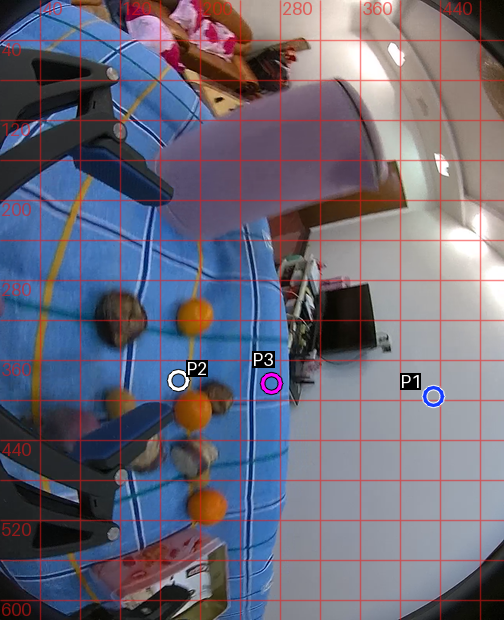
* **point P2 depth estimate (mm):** 227
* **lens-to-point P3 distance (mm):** 288
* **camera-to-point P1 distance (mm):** 1005
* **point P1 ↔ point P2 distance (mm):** 1559
